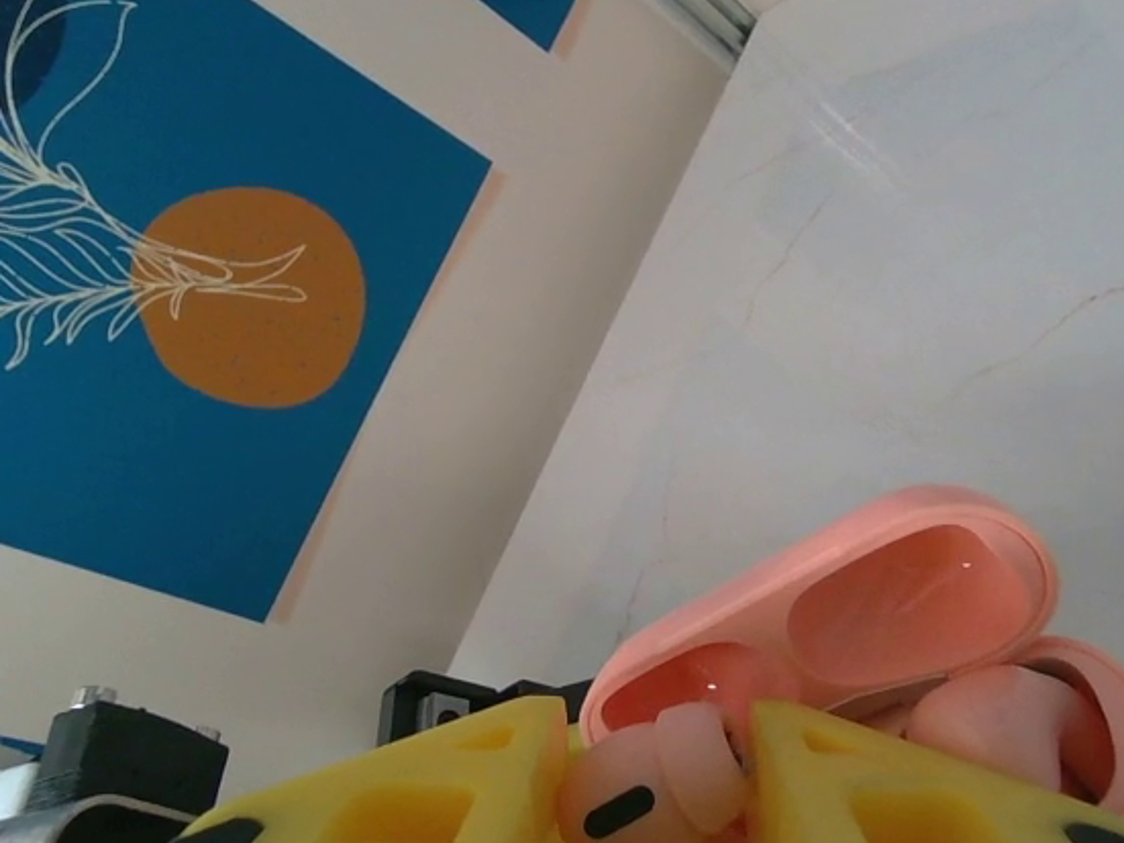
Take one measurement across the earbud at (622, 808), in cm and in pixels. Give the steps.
Real span ≈ 2.0 cm
Edges: (561, 836), (735, 759)
Apparent span = sqrt((735 - 561)^2 + (836 - 759)^2) = 190 px
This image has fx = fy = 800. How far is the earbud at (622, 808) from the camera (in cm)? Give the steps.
Distance = focal length * real span / apparent span = 800 * 2.0 / 190 = 8.4 cm
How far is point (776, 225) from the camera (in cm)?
51.8
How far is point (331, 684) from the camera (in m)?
0.644
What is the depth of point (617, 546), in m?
0.506
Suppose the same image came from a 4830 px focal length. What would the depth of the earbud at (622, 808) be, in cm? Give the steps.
Distance = focal length * real span / apparent span = 4830 * 2.0 / 190 = 50.8 cm
